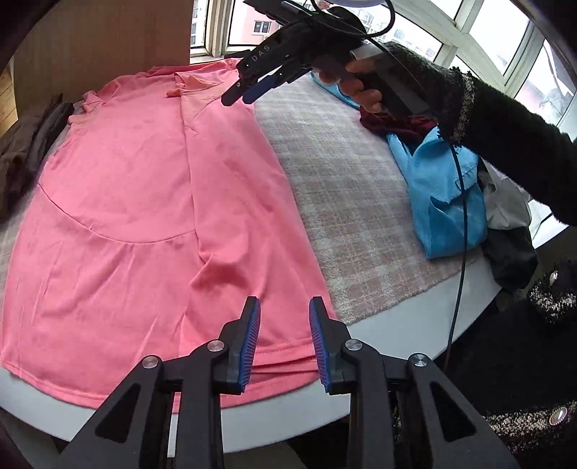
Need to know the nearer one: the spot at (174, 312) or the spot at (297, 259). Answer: spot at (174, 312)
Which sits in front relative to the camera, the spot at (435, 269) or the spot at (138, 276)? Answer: spot at (138, 276)
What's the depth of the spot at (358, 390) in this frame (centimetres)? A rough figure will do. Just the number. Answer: 5
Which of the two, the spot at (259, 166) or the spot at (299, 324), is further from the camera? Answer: spot at (259, 166)
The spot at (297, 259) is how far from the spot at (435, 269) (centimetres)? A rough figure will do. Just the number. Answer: 17
